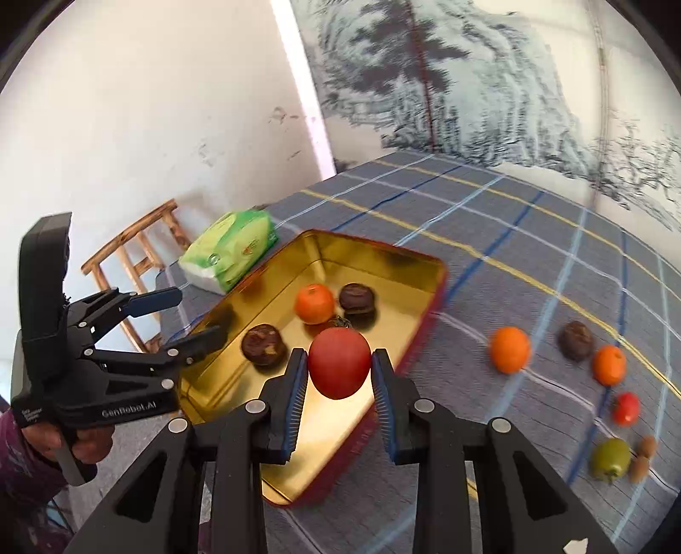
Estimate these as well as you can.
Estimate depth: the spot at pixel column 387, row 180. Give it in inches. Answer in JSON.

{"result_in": 20.1}

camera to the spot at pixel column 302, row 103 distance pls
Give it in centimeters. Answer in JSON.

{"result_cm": 89.9}

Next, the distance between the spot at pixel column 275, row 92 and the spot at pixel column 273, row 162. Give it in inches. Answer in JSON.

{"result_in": 12.2}

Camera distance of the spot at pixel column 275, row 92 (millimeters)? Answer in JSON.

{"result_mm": 808}

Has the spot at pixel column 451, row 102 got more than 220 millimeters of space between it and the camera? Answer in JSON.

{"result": true}

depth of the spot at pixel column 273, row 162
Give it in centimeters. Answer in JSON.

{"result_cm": 97.6}

